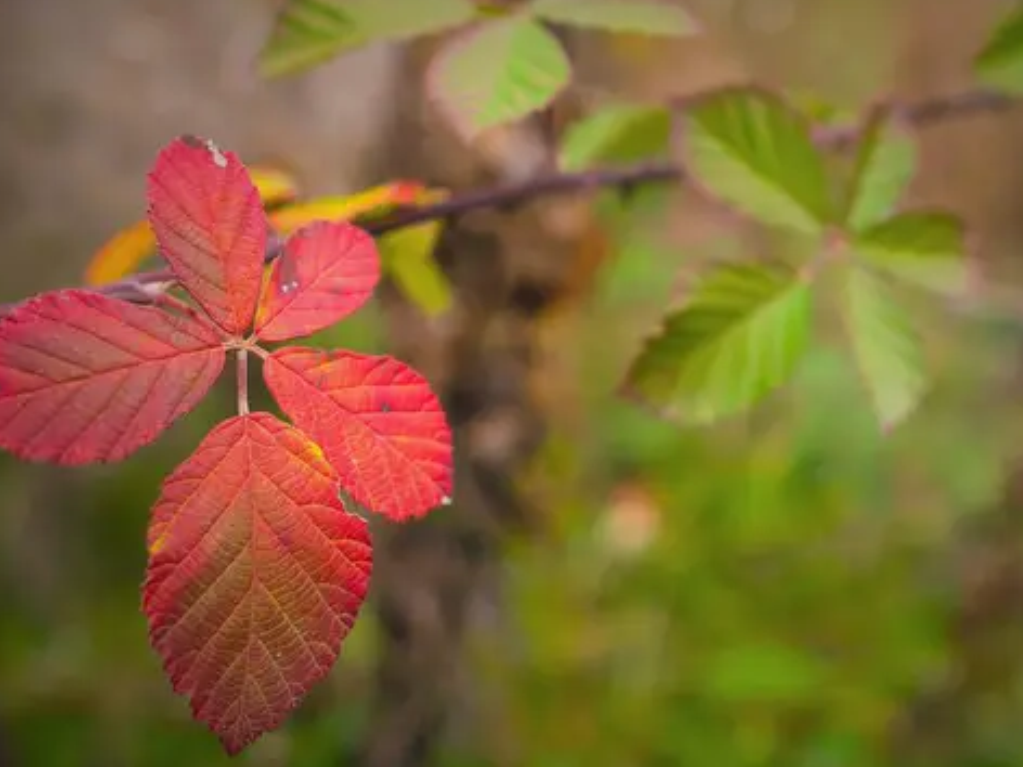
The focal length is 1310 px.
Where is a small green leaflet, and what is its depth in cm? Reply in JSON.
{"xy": [358, 20], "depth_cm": 27.9}
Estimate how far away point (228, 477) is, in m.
0.204
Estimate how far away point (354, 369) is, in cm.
21.4
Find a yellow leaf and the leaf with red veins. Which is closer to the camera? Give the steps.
Yellow leaf: at (345, 204), depth ≈ 25.5 cm
Leaf with red veins: at (252, 577), depth ≈ 20.3 cm
Compare the depths: 20.3 < 25.5
Closer to the camera: leaf with red veins
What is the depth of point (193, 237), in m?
0.209
